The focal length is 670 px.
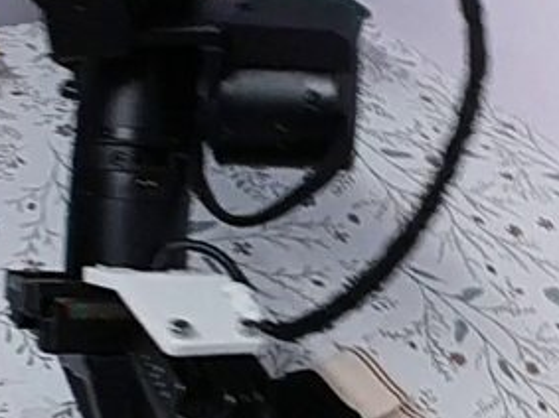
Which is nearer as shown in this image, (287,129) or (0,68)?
(287,129)

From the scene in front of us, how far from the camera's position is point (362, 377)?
14.87 inches

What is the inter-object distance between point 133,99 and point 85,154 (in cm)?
3.1

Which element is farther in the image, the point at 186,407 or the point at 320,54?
the point at 320,54

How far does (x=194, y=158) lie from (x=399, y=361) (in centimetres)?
19.1

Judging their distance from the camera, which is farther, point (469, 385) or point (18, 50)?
point (18, 50)

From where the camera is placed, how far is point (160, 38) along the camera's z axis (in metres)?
0.25

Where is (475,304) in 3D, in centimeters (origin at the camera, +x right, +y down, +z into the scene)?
(13.6, 6.6, 45.0)

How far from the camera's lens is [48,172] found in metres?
0.49

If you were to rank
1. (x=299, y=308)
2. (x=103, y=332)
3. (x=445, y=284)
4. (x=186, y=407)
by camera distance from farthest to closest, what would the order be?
(x=445, y=284) → (x=299, y=308) → (x=103, y=332) → (x=186, y=407)

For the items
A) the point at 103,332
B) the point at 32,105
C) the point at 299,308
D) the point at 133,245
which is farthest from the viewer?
the point at 32,105

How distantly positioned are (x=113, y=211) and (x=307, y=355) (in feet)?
0.55

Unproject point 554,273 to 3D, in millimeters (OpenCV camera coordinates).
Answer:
(215, 49, 495)

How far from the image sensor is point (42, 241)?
16.86 inches

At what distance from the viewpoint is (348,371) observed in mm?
379

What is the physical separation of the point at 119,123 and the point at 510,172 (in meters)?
0.44

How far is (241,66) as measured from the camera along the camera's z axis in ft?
0.86

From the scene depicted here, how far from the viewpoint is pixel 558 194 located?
59.7 centimetres

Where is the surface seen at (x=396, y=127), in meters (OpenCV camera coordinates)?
(0.111, -0.079, 0.638)

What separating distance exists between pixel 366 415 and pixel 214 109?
0.19m

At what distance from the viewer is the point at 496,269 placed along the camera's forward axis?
0.49m

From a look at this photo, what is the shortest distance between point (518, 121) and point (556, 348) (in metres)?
0.35

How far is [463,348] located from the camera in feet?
1.36
